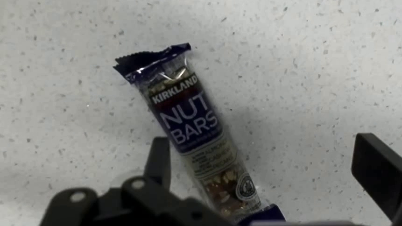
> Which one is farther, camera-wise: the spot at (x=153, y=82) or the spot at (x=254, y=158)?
The spot at (x=254, y=158)
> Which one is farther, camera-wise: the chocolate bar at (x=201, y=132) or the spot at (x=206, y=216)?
The chocolate bar at (x=201, y=132)
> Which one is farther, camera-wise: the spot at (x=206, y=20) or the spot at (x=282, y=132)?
The spot at (x=282, y=132)
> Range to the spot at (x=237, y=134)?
9.6 in
